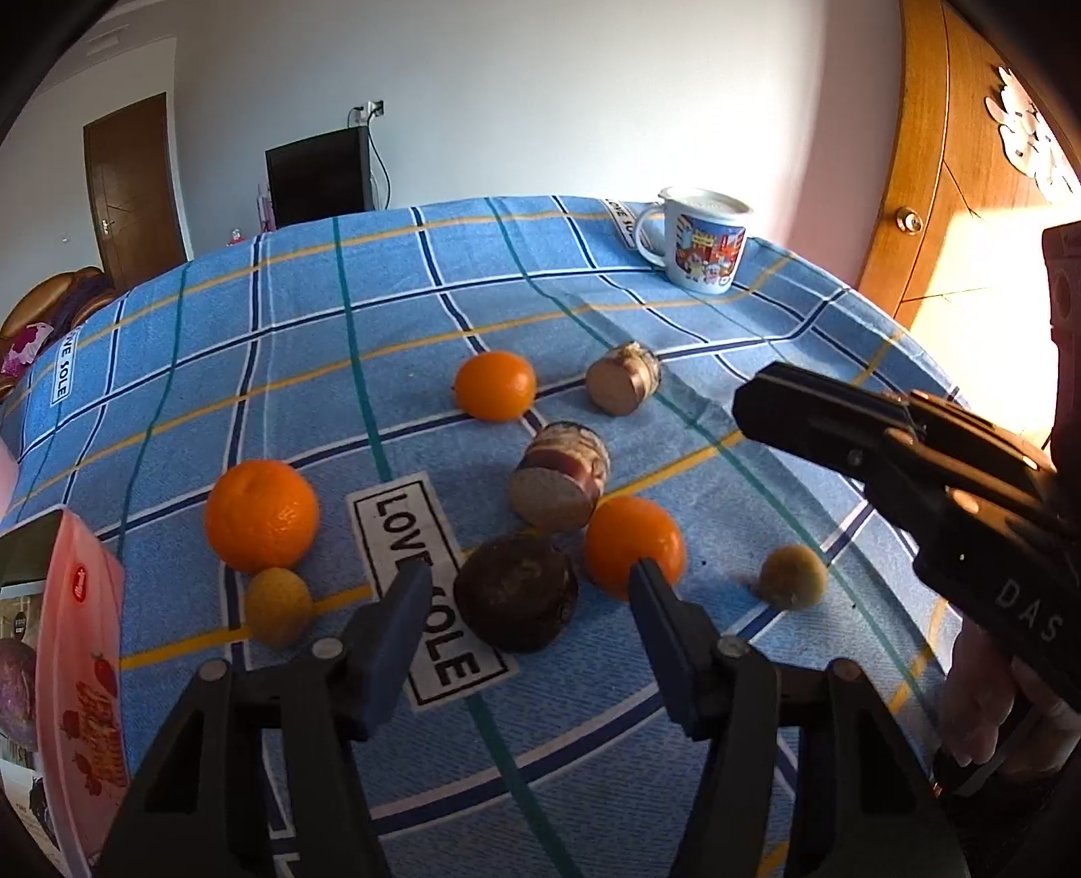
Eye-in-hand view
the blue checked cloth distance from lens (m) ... 0.256
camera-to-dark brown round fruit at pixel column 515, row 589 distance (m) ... 0.121
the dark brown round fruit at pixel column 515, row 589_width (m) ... 0.037
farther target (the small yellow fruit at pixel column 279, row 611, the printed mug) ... printed mug
